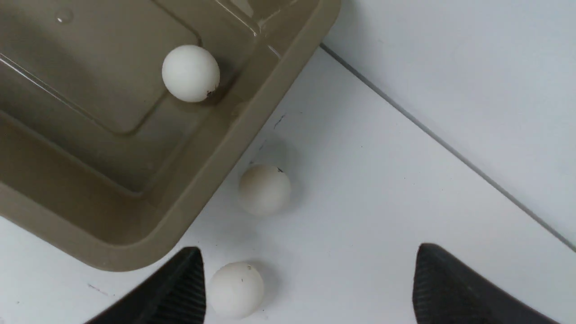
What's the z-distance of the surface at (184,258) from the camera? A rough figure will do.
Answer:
around 4 inches
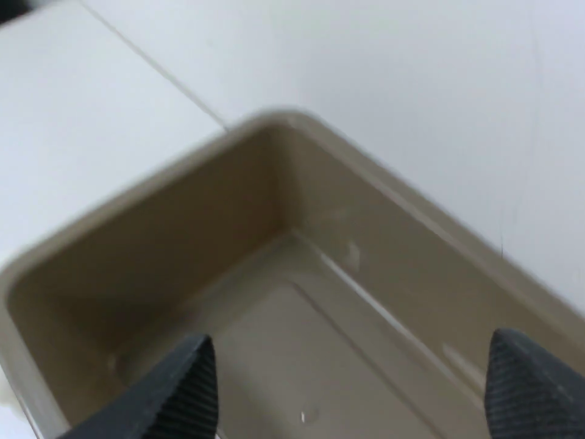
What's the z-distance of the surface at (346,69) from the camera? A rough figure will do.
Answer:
around 13 inches
